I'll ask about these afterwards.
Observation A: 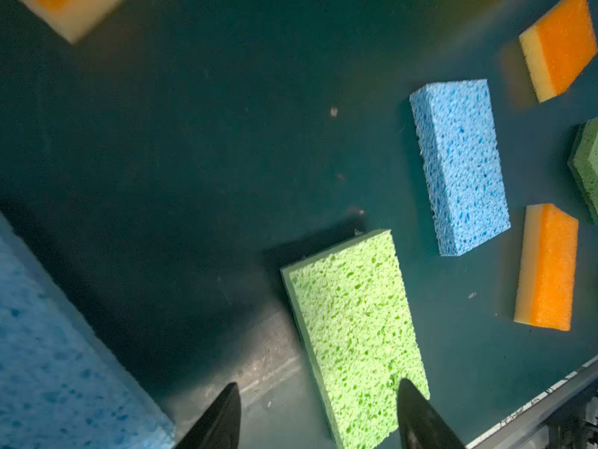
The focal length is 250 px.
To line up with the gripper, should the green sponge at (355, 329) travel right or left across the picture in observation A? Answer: Left
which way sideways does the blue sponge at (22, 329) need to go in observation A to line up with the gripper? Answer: Right
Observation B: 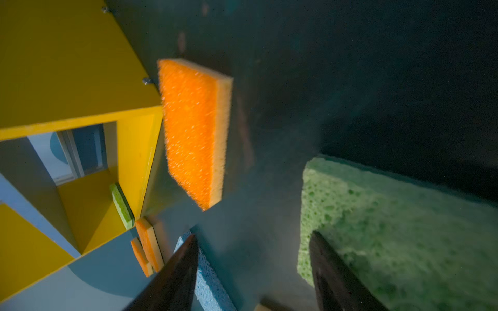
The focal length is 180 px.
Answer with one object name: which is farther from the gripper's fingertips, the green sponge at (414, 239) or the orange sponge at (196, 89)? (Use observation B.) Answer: The orange sponge
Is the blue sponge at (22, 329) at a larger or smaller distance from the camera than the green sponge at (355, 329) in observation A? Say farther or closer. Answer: Closer
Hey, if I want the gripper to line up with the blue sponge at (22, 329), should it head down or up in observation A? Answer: Up
